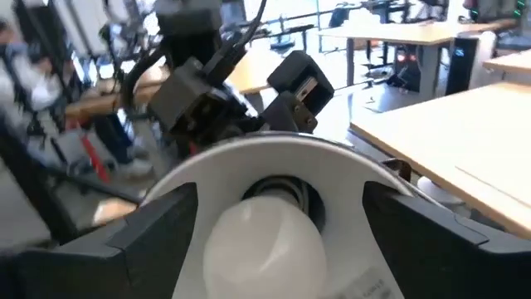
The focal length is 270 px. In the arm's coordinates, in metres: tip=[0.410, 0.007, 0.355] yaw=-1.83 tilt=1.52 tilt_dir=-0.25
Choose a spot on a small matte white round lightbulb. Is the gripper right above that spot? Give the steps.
Small matte white round lightbulb: pixel (260, 241)
Spot straight below the gripper: (295, 230)
Offset right in the picture ≈ -0.016 m
Offset up in the picture ≈ -0.003 m
Picture right, in the arm's axes = (cos(yaw), sin(yaw)) = (cos(-1.83), sin(-1.83)) = (-0.256, -0.967)
Picture up, in the arm's axes = (-sin(yaw), cos(yaw)) = (0.967, -0.256)
Move = offset right × picture right + offset up × picture up = -0.016 × (-0.256, -0.967) + (-0.003) × (0.967, -0.256) = (0.001, 0.016) m
Target = tip + move = (0.410, 0.007) + (0.001, 0.016) = (0.411, 0.023) m
Distance to move = √(0.001² + 0.016²) = 0.016 m
Lined up (within 0.02 m)? 0.016 < 0.02, so yes
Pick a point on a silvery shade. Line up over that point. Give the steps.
Silvery shade: pixel (274, 154)
Spot straight below the gripper: (295, 230)
Offset right in the picture ≈ -0.005 m
Offset up in the picture ≈ 0.011 m
Picture right, in the arm's axes = (cos(yaw), sin(yaw)) = (cos(-1.83), sin(-1.83)) = (-0.256, -0.967)
Picture up, in the arm's axes = (-sin(yaw), cos(yaw)) = (0.967, -0.256)
Move = offset right × picture right + offset up × picture up = -0.005 × (-0.256, -0.967) + 0.011 × (0.967, -0.256) = (0.012, 0.002) m
Target = tip + move = (0.410, 0.007) + (0.012, 0.002) = (0.422, 0.009) m
Distance to move = √(0.012² + 0.002²) = 0.012 m
Lined up to begin with (within 0.02 m)? 0.012 < 0.02, so yes
